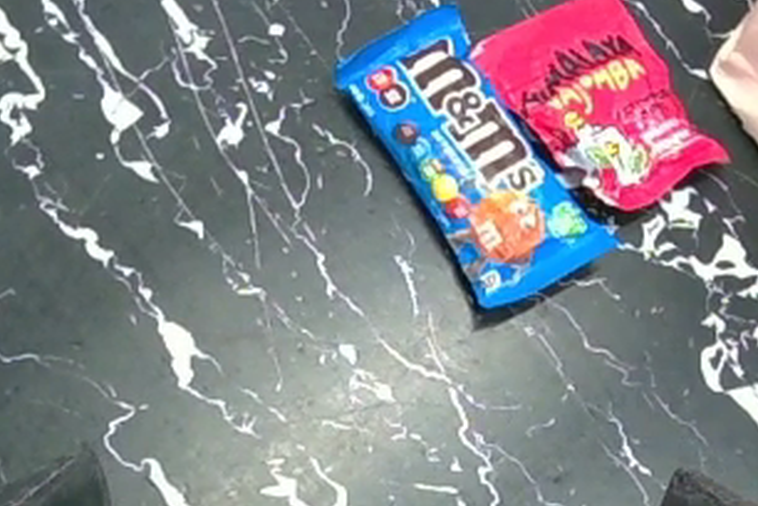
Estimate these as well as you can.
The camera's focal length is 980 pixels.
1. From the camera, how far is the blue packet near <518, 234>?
roughly 40.8 centimetres
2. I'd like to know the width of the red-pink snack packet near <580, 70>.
roughly 10.2 centimetres
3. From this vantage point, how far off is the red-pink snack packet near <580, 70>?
roughly 44.5 centimetres
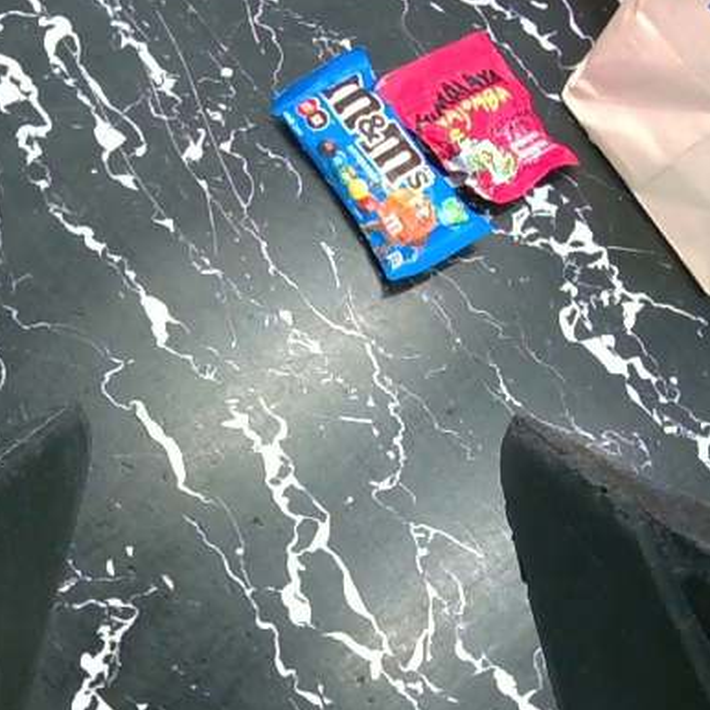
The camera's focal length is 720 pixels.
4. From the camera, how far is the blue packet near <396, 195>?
roughly 39.3 centimetres
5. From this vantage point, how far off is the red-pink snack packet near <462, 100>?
roughly 42.3 centimetres
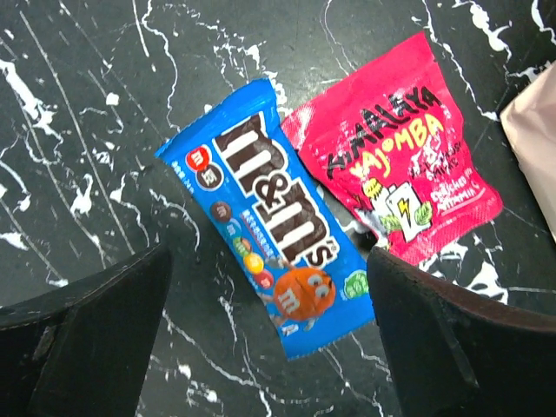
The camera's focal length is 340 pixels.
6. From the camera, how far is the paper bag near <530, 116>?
roughly 17.1 centimetres
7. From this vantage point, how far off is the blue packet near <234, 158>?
roughly 16.2 centimetres
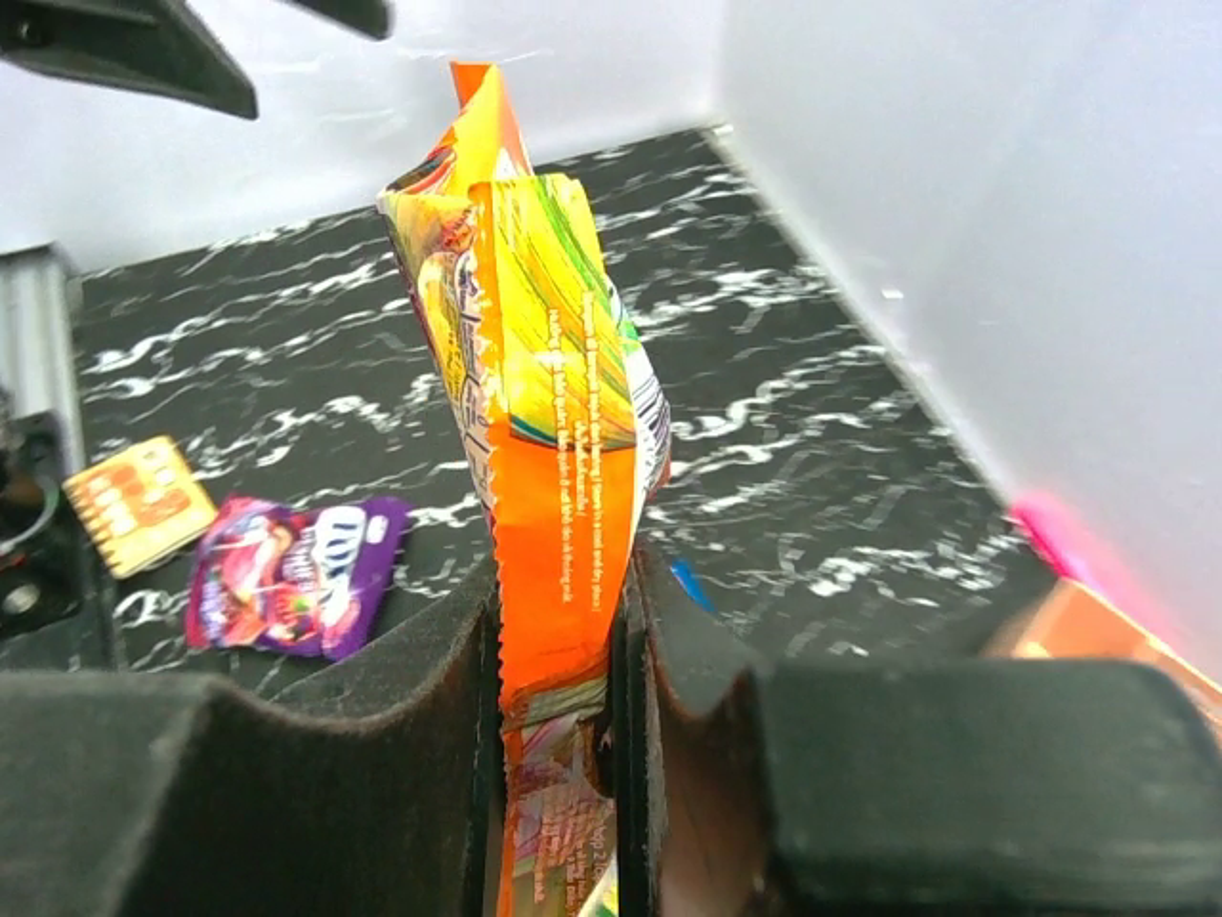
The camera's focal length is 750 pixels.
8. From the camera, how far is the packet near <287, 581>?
roughly 54.2 centimetres
